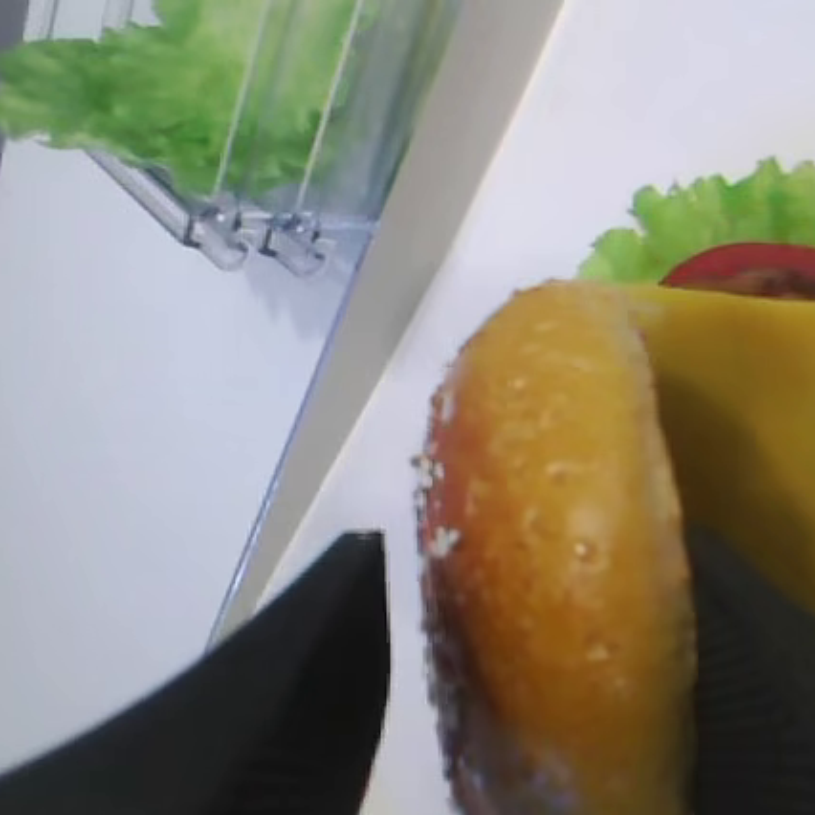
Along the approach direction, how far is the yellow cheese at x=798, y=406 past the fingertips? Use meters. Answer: 0.03
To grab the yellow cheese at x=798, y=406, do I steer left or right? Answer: right
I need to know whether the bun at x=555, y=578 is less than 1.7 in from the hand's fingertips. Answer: Yes.
